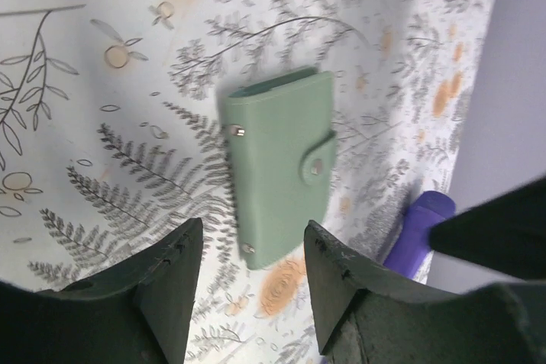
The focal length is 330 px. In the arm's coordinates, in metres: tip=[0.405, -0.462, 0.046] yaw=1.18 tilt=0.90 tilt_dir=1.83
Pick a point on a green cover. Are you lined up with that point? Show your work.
Green cover: pixel (279, 111)
Spot straight below the gripper: (206, 203)
Gap right in the picture ≈ 0.036 m
Gap up in the picture ≈ 0.045 m
Picture right, in the arm's axes = (cos(yaw), sin(yaw)) = (cos(1.18), sin(1.18)) = (0.381, 0.925)
Picture up, in the arm's axes = (-sin(yaw), cos(yaw)) = (-0.925, 0.381)
Move = gap right × picture right + gap up × picture up = 0.036 × (0.381, 0.925) + 0.045 × (-0.925, 0.381) = (-0.028, 0.050) m
Target = tip + move = (0.405, -0.462) + (-0.028, 0.050) = (0.377, -0.412) m
Length of the move = √((-0.028)² + 0.050²) = 0.057 m
Lined up (within 0.02 m)? 0.057 ≥ 0.02, so no
